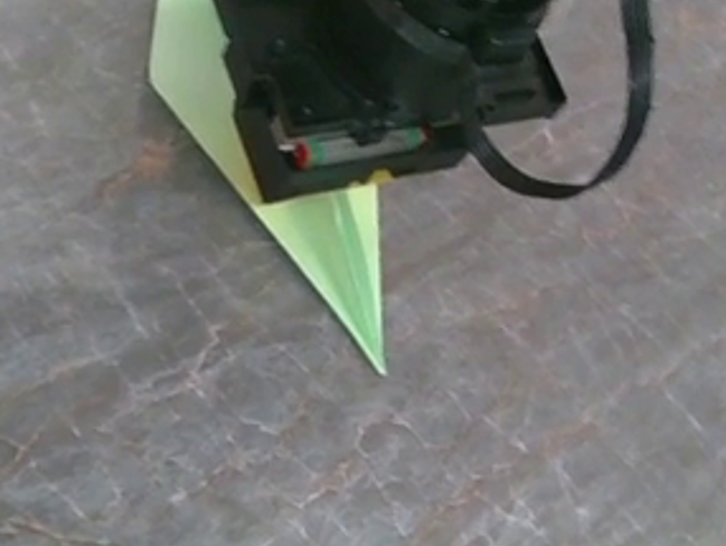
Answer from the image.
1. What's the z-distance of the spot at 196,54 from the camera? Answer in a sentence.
From where the picture was taken, the spot at 196,54 is about 39.9 cm away.
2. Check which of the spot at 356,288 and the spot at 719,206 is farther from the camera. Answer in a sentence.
Of the spot at 356,288 and the spot at 719,206, the one with the larger depth is the spot at 719,206.
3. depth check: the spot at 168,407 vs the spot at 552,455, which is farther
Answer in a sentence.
Seen from the camera, of the spot at 168,407 and the spot at 552,455 the further one is the spot at 552,455.
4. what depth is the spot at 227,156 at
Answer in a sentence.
The spot at 227,156 sits 37.7 cm from the camera.
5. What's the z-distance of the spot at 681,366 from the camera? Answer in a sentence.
Along the camera's viewing axis, the spot at 681,366 is 42.2 cm out.
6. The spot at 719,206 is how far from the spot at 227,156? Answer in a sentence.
The real-world distance between the spot at 227,156 and the spot at 719,206 is approximately 25.8 cm.
